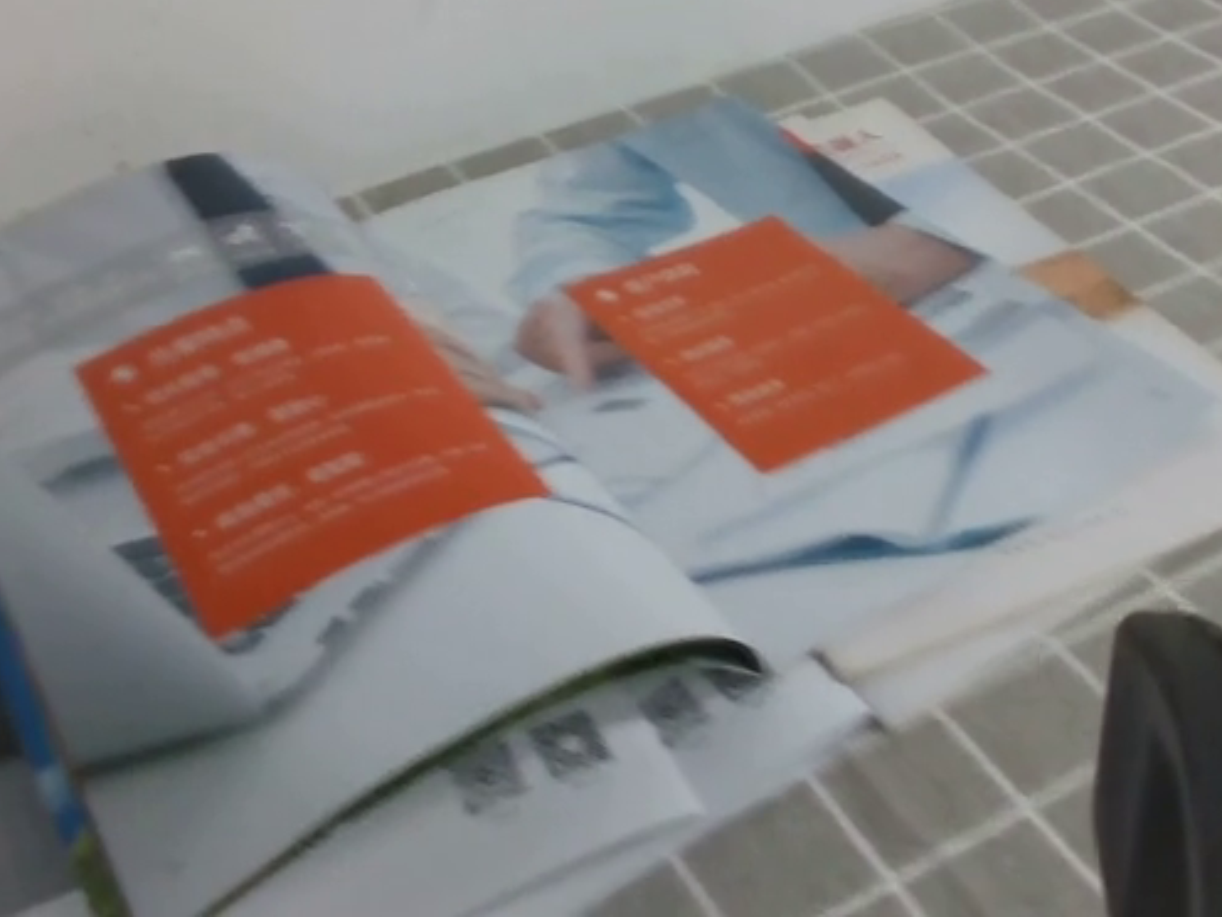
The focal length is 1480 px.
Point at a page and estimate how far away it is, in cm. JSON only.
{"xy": [304, 449], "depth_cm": 44.6}
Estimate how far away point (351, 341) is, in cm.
48.1
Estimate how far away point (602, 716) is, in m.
0.422
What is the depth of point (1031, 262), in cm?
60.0
